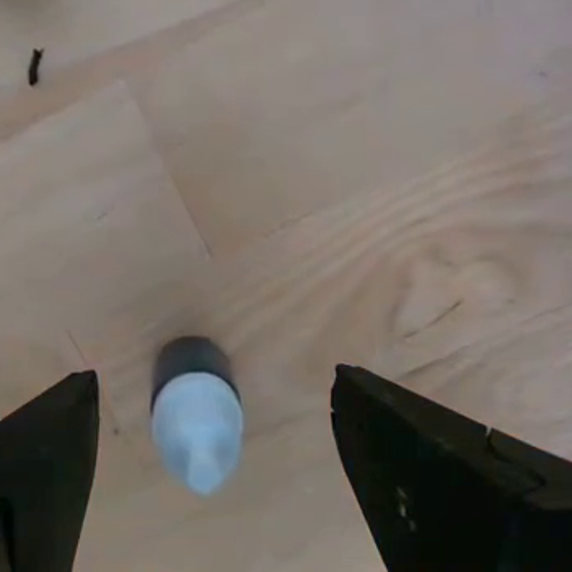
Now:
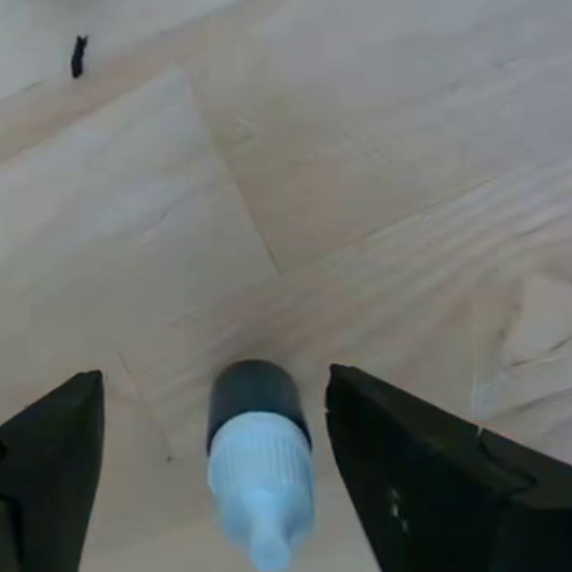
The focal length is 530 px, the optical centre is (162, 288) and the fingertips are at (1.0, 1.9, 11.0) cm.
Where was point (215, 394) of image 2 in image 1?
[157, 367]
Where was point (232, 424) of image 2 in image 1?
[172, 384]
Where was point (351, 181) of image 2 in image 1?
[270, 180]
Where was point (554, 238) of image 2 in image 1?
[433, 229]
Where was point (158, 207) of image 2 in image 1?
[105, 203]
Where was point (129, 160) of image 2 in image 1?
[79, 160]
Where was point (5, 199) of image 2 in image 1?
out of view
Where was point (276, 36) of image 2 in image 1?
[208, 57]
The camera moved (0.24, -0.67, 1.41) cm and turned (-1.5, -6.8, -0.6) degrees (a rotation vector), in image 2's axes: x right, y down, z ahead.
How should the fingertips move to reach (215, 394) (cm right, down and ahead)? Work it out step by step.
Match in image 1: (157, 367)
Lens distortion: small
With the camera's turn undone = (157, 367) rotated by (1.5, 6.8, 0.6) degrees = (219, 354)
Disparity in y = 354 - 394 = -40 px
Pixels from centre = 354 - 288 = 66 px
Depth = (focal length * move down - pixels from centre * move ahead) / disparity = (530 * (-0.67) - 66 * 1.41) / (-40) = (-355.1 - 93.06) / (-40) = -448.16 / (-40) = 11.2 cm
Right of the camera = (x - centre x) * depth / focal length = (215 - 162) * 11.2 / 530 = 1.1 cm
Down from the camera = (y - centre y) * depth / focal length = (394 - 288) * 11.2 / 530 = 2.2 cm
Offset = (right, down, depth) - fingertips = (1.1, 2.2, 11.2) - (1.0, 1.9, 11.0) = (0.1, 0.3, 0.2) cm
Between the fingers? yes
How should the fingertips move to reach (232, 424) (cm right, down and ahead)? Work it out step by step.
Match in image 1: (172, 384)
Lens distortion: small
With the camera's turn undone = (172, 384) rotated by (1.5, 6.8, 0.6) degrees = (234, 371)
Disparity in y = 371 - 424 = -53 px
Pixels from centre = 371 - 288 = 83 px
Depth = (focal length * move down - pixels from centre * move ahead) / disparity = (530 * (-0.67) - 83 * 1.41) / (-53) = (-355.1 - 117.03) / (-53) = -472.13 / (-53) = 8.9 cm
Right of the camera = (x - centre x) * depth / focal length = (232 - 162) * 8.9 / 530 = 1.2 cm
Down from the camera = (y - centre y) * depth / focal length = (424 - 288) * 8.9 / 530 = 2.3 cm
Offset = (right, down, depth) - fingertips = (1.2, 2.3, 8.9) - (1.0, 1.9, 11.0) = (0.2, 0.4, -2.1) cm
Between the fingers? yes
